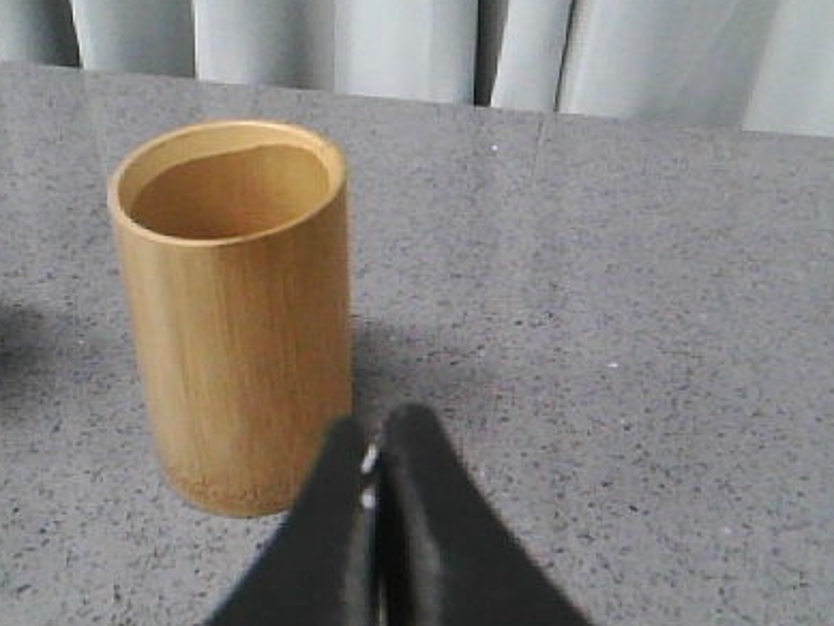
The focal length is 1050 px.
At full length, the tan bamboo holder measures close to 15 centimeters.
In reality, the tan bamboo holder is 7 centimeters wide.
The depth of the tan bamboo holder is 40 centimeters.
